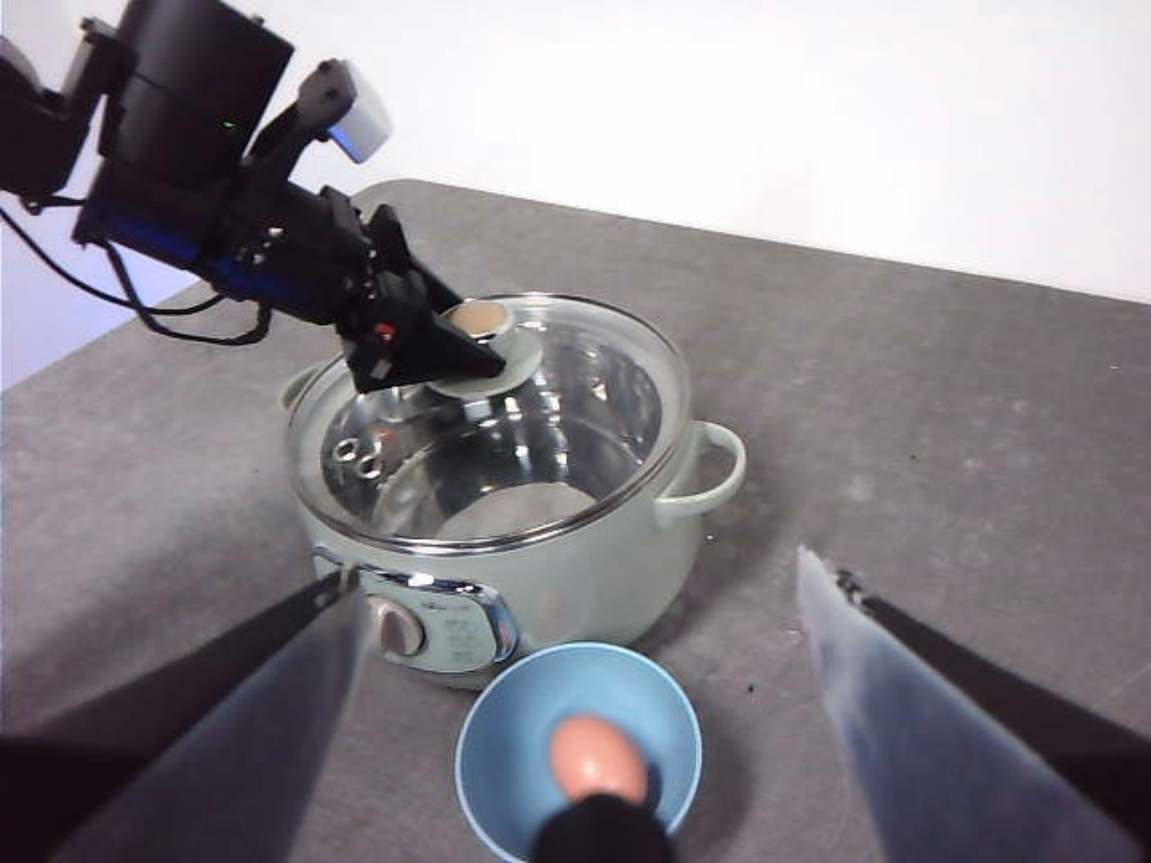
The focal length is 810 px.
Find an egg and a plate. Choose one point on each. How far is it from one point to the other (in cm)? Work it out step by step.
Egg: pixel (601, 756), depth ≈ 40.6 cm
Plate: pixel (495, 756), depth ≈ 41.8 cm
Gap in the image plane ≈ 5.5 cm
Depth gap = 41.8 - 40.6 = 1.2 cm
Distance = √(gap in the image plane² + depth gap²) = √(5.5² + 1.2²) = 5.6 cm
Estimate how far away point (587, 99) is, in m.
0.89
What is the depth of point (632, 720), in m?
0.44
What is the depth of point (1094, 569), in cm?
50.9
